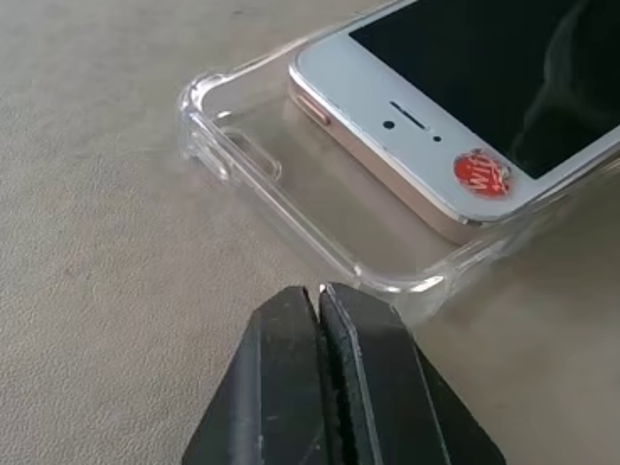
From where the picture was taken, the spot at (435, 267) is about 11.8 centimeters away.
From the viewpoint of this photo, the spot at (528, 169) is 11.6 centimeters away.
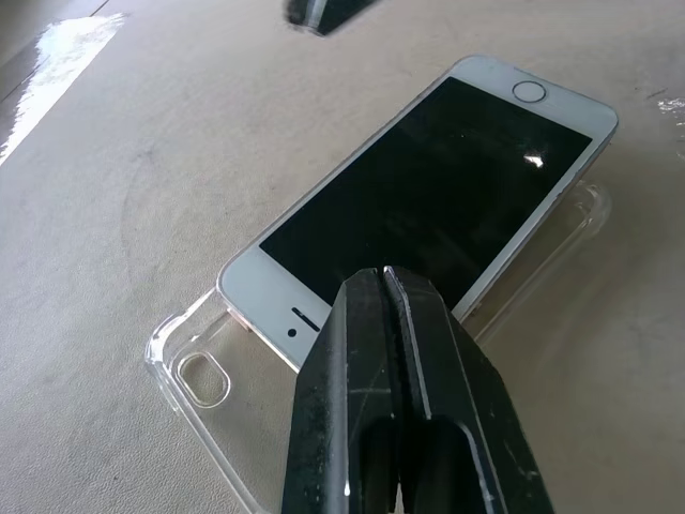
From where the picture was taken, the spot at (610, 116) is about 13.3 centimeters away.
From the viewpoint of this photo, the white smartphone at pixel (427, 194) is 12.7 centimeters away.
